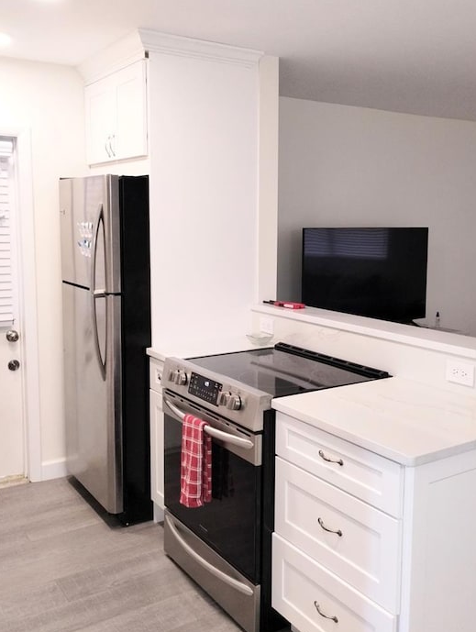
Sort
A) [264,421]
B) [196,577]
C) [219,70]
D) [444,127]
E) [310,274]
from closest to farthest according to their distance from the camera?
[264,421], [196,577], [219,70], [310,274], [444,127]

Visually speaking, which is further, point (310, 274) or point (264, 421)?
point (310, 274)

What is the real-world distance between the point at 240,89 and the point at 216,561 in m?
2.27

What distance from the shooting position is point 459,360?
231 cm

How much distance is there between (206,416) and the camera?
2.50 meters

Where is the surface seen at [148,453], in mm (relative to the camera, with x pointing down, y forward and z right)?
(699, 3221, -456)

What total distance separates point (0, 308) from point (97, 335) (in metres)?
0.82

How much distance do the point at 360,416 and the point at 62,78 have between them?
267cm

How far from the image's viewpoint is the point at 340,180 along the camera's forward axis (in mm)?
4619

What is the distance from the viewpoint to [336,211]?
463cm

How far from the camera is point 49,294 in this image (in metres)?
3.69

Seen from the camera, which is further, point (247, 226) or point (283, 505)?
point (247, 226)

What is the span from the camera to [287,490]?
7.29ft

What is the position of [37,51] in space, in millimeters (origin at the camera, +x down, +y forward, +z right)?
(-1390, 3293, -1056)

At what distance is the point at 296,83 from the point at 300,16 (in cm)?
127

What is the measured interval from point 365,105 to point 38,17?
2609 mm

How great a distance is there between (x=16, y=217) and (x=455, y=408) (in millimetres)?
2627

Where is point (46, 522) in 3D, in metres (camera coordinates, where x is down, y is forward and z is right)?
(1.05, 3.26, -0.98)

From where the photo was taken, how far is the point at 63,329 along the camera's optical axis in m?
3.63

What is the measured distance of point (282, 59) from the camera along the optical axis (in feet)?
10.9

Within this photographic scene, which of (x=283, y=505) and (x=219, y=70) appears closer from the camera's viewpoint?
(x=283, y=505)

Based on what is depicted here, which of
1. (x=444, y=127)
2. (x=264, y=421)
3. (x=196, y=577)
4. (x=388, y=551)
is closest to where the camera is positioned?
(x=388, y=551)

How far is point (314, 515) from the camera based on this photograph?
2.10 metres
